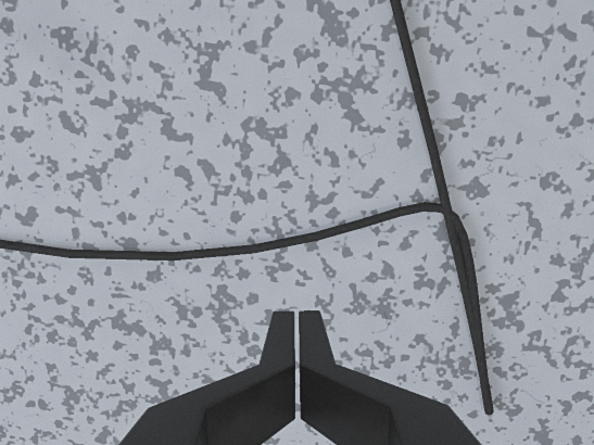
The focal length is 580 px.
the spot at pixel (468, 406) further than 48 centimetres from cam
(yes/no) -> no
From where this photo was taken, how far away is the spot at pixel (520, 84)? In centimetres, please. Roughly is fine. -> approx. 22 centimetres
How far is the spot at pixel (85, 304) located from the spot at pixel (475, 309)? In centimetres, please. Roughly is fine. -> approx. 17 centimetres
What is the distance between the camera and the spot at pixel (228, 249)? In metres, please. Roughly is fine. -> approx. 0.24 metres
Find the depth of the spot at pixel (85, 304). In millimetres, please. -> approx. 254 millimetres
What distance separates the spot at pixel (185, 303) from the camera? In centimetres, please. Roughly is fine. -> approx. 25 centimetres
